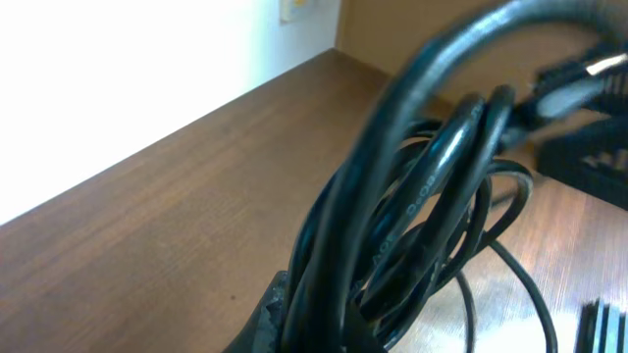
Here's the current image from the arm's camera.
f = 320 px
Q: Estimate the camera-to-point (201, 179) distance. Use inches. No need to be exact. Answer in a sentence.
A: The distance from the camera to point (201, 179) is 22 inches.
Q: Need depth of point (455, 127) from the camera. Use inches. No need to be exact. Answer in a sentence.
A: The distance between the lens and point (455, 127) is 3 inches.
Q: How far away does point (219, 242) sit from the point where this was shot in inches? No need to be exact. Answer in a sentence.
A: The distance between the lens and point (219, 242) is 19 inches.
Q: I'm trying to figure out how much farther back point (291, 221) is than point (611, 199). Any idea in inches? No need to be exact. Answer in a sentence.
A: The extra depth of point (291, 221) over point (611, 199) is 16 inches.
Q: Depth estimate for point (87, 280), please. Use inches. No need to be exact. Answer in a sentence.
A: In this image, the depth of point (87, 280) is roughly 17 inches.
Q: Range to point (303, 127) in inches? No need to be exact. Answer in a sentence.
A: The estimated depth of point (303, 127) from the camera is 27 inches.
